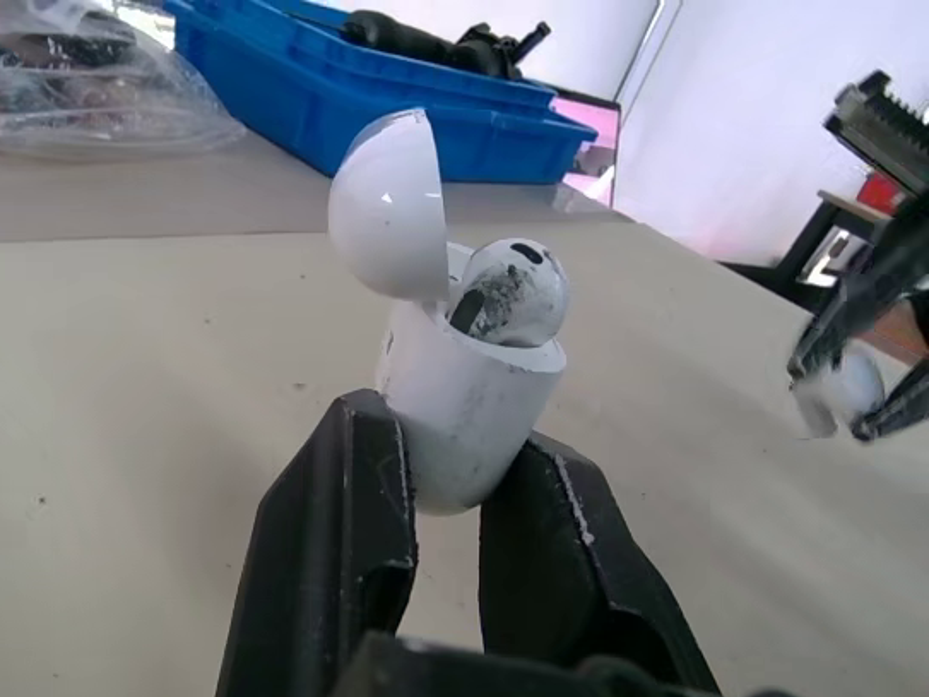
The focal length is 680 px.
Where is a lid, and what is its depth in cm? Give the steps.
Position in the image: (387, 214)
Edge pixels: (382, 118), (390, 294)
Size in the image = √((390 − 382)² + (294 − 118)²) = 176 px
Real size ≈ 2.0 cm
Distance = focal length × real size / size in the image = 680 × 2.0 / 176 = 7.7 cm
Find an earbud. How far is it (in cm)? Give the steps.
Position in the image: (512, 295)
Edge pixels: (462, 275), (564, 310)
Size in the image = √((564 − 462)² + (310 − 275)²) = 108 px
Real size ≈ 1.2 cm
Distance = focal length × real size / size in the image = 680 × 1.2 / 108 = 7.6 cm
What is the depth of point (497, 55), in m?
0.58
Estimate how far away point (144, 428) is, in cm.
20.1
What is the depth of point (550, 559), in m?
0.07
